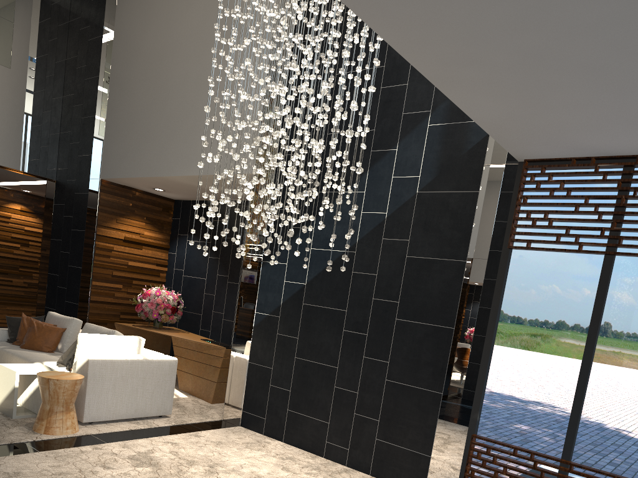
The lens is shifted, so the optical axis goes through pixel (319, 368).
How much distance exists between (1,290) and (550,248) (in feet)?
35.6

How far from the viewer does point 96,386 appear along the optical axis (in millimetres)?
5207

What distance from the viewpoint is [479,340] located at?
4.34 m

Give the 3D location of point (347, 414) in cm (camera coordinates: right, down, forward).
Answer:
(28, 45, 515)

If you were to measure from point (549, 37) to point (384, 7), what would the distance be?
719 millimetres

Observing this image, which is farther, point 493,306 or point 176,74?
point 176,74

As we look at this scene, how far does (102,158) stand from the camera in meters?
7.79

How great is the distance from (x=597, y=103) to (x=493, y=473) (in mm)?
2664

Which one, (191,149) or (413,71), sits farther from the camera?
(191,149)

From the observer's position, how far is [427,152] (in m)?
4.61

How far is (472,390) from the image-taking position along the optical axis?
438cm

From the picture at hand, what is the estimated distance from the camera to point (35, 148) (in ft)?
27.3

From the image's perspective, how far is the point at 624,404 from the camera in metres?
3.70

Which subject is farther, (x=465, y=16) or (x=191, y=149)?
(x=191, y=149)

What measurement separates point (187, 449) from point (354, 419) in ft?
5.16

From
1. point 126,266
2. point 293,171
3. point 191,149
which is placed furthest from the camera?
point 126,266

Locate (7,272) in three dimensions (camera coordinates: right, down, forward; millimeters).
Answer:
(-6407, -1967, 11039)

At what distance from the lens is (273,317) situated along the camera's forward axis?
5.74 meters

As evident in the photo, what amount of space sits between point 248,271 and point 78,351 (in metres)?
1.95

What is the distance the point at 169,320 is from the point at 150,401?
2.60 meters

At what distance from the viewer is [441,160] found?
14.9 feet

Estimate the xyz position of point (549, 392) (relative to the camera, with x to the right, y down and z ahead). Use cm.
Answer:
(172, 18, 401)

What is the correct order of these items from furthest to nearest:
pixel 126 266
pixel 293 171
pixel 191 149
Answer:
pixel 126 266, pixel 191 149, pixel 293 171
